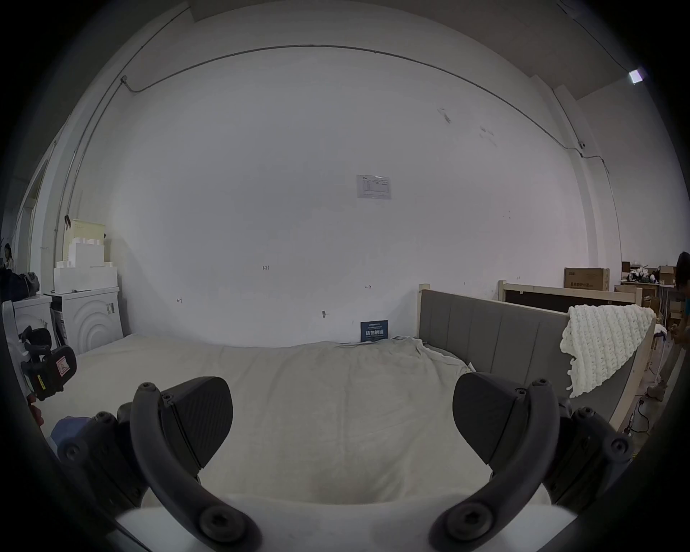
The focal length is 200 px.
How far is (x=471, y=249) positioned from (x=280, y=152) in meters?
1.51

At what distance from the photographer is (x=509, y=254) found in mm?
1410

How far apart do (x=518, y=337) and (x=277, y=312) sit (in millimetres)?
1164

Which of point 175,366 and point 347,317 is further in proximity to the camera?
point 347,317

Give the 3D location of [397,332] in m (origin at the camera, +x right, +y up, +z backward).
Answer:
(0.338, -0.363, -1.266)

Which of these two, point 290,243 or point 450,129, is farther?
point 450,129

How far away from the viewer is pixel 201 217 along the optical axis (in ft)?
3.50

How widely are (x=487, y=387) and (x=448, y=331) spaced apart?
923 millimetres

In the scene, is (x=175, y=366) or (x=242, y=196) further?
(x=242, y=196)

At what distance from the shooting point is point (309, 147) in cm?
115.2

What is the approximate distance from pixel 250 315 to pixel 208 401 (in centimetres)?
120.0

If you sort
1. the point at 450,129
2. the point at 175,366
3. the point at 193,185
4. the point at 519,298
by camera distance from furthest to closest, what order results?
1. the point at 450,129
2. the point at 519,298
3. the point at 193,185
4. the point at 175,366

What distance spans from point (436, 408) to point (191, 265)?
1.47 meters

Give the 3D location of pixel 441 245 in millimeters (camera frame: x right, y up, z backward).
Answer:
(663, 211, -1298)

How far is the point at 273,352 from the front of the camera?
1.00 meters

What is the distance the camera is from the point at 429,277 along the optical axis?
1291 mm

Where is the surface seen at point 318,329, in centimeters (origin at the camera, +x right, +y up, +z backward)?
(-16.0, -31.9, -119.3)

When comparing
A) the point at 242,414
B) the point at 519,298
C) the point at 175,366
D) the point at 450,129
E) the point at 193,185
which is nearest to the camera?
the point at 242,414

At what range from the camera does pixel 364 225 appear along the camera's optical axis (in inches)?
47.93

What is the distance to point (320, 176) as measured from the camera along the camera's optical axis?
1.17 metres

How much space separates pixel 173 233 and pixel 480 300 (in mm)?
1767

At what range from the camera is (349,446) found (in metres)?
0.39

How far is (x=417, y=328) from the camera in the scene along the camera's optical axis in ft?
3.89
